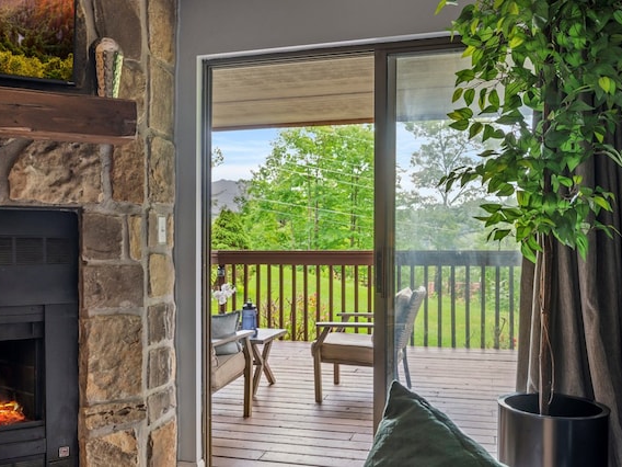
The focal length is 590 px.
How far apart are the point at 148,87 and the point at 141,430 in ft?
4.99

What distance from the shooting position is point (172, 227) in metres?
2.81

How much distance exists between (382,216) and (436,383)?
2.65 ft

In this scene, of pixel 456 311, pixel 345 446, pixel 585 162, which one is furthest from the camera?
pixel 345 446

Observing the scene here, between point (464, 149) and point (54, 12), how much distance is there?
1.80 m

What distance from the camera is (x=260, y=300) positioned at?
643 centimetres

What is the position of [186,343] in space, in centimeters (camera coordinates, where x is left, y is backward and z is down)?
(63, -295, 56)

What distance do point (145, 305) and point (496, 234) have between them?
1517mm

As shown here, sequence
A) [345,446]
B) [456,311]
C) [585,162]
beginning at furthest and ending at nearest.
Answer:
[345,446]
[456,311]
[585,162]

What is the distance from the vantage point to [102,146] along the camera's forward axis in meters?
2.42

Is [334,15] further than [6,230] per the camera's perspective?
Yes

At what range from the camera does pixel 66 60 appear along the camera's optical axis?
7.53 ft

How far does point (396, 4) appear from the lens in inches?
104

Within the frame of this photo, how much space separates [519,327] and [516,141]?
0.93 meters

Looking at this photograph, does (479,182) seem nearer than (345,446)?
Yes

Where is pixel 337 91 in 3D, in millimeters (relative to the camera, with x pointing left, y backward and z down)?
(-201, -4393, -1063)

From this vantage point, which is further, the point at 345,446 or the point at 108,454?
the point at 345,446

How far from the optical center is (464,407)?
8.78ft

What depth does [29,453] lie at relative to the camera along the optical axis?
2.34 meters

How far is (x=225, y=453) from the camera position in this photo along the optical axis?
328 centimetres

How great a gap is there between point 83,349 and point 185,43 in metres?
1.58

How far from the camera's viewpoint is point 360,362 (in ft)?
13.1

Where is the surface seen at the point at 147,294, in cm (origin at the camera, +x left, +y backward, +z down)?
(72, -259, 27)
